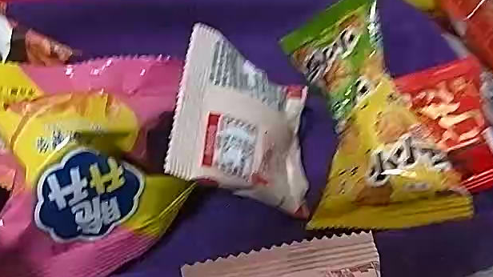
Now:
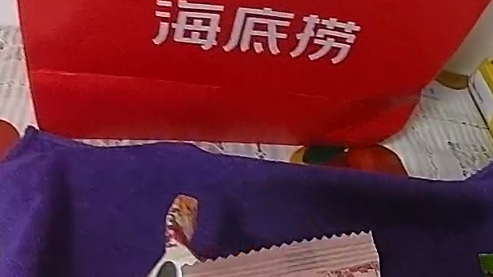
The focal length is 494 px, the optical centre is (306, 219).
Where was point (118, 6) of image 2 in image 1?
out of view
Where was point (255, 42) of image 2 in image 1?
out of view
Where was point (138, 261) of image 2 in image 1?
out of view
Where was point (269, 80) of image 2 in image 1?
out of view
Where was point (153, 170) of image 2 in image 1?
out of view
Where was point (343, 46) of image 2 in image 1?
out of view
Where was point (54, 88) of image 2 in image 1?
out of view
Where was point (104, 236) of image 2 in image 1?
out of view
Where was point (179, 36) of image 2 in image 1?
out of view
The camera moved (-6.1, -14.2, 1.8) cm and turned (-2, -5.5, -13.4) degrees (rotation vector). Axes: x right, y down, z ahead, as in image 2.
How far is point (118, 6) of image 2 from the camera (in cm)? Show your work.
In image 1: out of view, so can't triangulate
Estimated depth ≈ 18.9 cm
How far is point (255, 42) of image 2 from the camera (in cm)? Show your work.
In image 1: out of view, so can't triangulate
Estimated depth ≈ 22.0 cm
